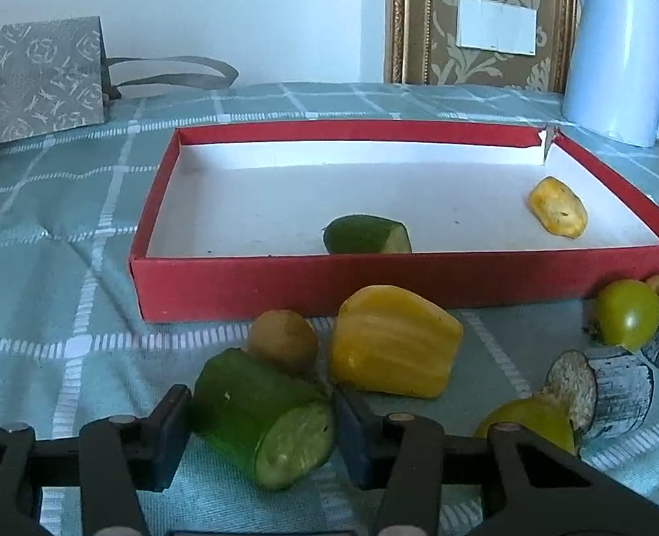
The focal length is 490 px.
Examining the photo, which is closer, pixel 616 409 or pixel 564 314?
pixel 616 409

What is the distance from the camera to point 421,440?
0.309ft

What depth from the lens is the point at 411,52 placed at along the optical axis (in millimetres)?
726

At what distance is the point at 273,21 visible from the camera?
2.382 ft

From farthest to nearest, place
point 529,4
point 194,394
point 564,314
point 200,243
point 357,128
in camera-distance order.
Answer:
point 529,4
point 357,128
point 200,243
point 564,314
point 194,394

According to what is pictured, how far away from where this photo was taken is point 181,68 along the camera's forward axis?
0.554 m

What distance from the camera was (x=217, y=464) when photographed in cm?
14.8

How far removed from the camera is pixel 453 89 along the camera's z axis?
0.678 metres

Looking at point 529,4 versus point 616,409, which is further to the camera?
point 529,4

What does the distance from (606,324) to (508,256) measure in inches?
2.35

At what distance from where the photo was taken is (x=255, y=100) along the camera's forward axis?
0.547 meters

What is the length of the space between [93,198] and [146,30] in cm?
50.0

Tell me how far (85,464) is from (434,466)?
0.064 m

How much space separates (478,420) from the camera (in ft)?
0.570

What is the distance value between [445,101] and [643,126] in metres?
0.286

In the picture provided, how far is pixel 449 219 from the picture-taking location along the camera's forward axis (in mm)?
307

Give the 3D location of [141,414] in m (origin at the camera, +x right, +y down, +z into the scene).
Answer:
(-0.067, 0.053, 0.161)

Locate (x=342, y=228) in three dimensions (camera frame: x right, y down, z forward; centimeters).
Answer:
(0.7, -1.9, 23.5)

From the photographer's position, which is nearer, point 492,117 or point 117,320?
point 117,320

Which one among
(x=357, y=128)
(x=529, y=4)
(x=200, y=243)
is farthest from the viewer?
(x=529, y=4)

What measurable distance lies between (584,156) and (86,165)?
0.413m

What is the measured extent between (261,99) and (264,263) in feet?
1.344

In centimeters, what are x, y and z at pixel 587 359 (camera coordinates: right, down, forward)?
(9.4, 3.2, 15.5)
